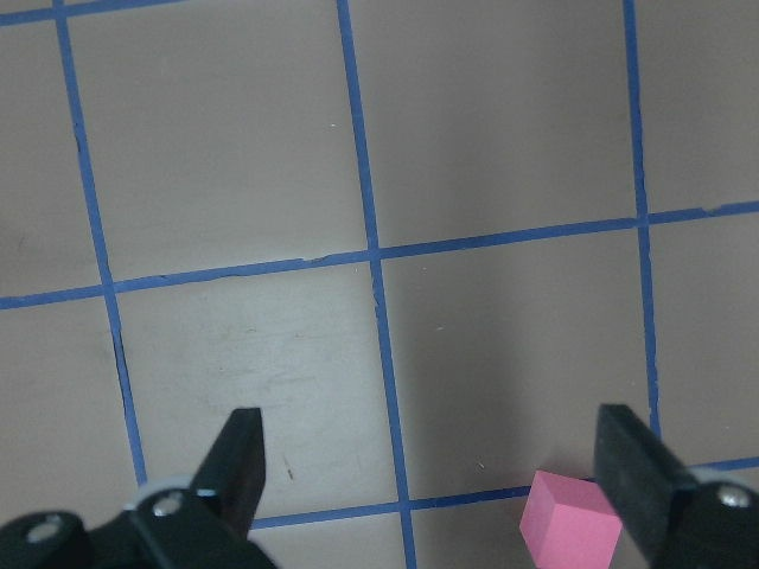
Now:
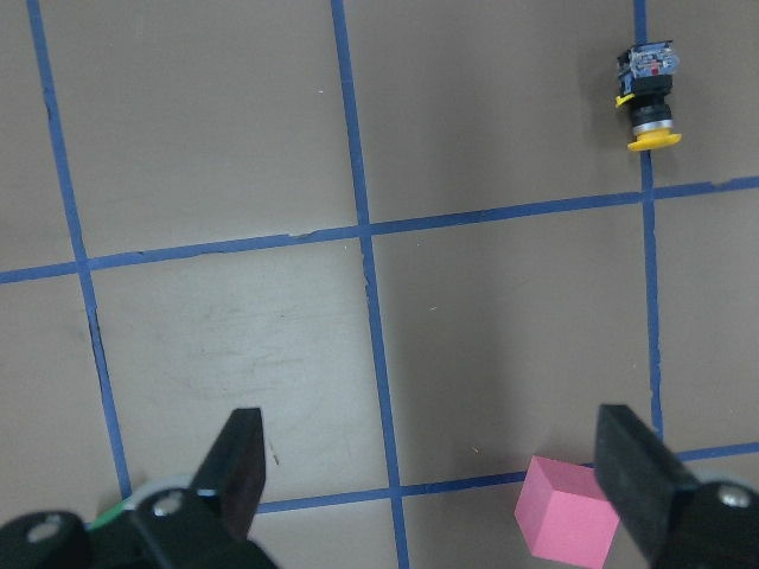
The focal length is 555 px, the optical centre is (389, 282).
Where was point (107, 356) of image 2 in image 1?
[130, 374]
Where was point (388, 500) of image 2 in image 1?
[397, 514]
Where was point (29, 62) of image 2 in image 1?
[62, 99]
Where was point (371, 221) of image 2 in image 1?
[381, 245]
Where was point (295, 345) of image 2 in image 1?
[309, 364]
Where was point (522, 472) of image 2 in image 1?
[526, 486]
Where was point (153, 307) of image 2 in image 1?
[174, 328]
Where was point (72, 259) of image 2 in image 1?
[99, 282]
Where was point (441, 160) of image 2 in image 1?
[447, 189]
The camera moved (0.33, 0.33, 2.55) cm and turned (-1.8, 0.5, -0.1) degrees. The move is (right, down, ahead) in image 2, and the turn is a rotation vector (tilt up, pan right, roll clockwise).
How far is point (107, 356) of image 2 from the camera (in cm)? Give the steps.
Match in image 1: (130, 374)
Lens distortion: small
With the camera's turn undone = (130, 374) rotated by (1.8, -0.5, 0.1) degrees = (125, 356)
Shift in x = 125 - 107 = 18 px
Pixels from centre = 125 - 389 = -264 px
Depth = (focal length * move right - pixels from centre * move ahead) / shift = (555 * 0.33 - (-264) * 2.55) / 18 = (183.15 - (-673.2)) / 18 = 856.35 / 18 = 47.6 cm
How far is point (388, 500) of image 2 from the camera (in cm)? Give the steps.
Match in image 1: (397, 514)
Lens distortion: small
With the camera's turn undone = (397, 514) rotated by (1.8, -0.5, 0.1) degrees = (392, 494)
Shift in y = 494 - 500 = -6 px, too small to triangulate
Depth: about 50.1 cm
